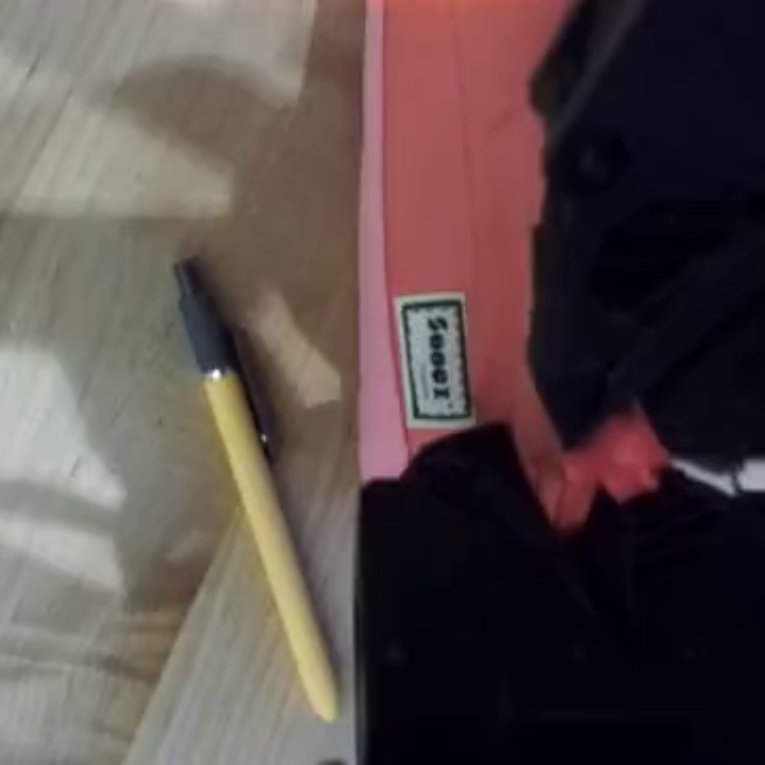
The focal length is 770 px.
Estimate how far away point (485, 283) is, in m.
0.184
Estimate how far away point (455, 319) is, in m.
0.193
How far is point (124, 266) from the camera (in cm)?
21.9
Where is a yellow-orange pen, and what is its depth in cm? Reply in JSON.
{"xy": [260, 500], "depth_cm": 22.8}
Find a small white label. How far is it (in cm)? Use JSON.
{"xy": [432, 360], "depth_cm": 20.1}
